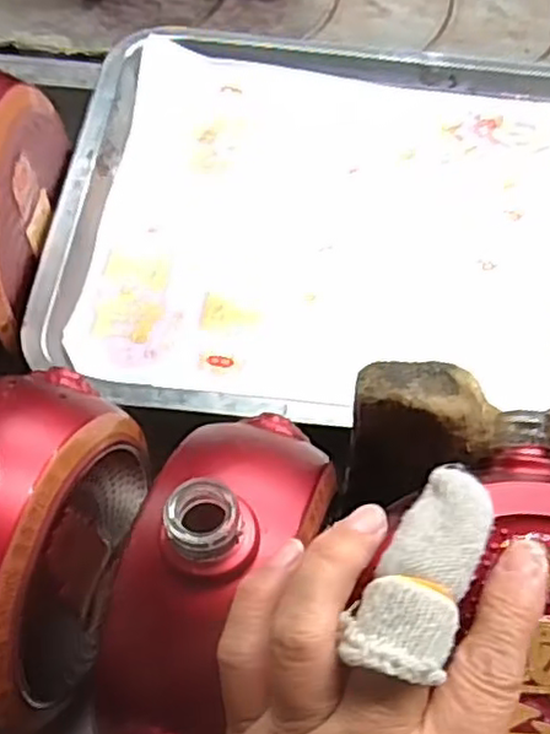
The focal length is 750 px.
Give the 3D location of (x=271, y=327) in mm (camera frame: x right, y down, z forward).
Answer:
(0, -15, 388)

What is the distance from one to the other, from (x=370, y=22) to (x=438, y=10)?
4.9 centimetres

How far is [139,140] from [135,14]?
155mm

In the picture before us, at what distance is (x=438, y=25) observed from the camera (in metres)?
0.559

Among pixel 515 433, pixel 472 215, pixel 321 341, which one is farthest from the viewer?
pixel 472 215

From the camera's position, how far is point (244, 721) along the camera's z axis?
202 mm

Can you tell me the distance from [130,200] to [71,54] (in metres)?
0.158

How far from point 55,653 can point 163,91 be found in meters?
0.327

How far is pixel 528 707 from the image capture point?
8.58 inches

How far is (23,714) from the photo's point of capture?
0.870 ft

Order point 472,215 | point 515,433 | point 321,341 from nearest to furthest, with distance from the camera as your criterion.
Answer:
point 515,433 < point 321,341 < point 472,215

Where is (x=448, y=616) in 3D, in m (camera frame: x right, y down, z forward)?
(0.046, 0.067, 0.186)

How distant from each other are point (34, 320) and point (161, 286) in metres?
0.065

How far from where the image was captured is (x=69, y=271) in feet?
1.297

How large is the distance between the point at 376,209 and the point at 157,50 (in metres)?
0.160

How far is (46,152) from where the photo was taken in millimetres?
404

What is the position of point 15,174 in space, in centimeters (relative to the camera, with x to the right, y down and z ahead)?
(-11.3, -7.8, 37.0)

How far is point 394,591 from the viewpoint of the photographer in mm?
186

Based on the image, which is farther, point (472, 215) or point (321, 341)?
point (472, 215)

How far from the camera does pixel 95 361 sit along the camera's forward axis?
0.370m

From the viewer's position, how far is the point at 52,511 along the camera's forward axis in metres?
0.255

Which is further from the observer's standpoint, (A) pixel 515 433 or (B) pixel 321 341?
(B) pixel 321 341
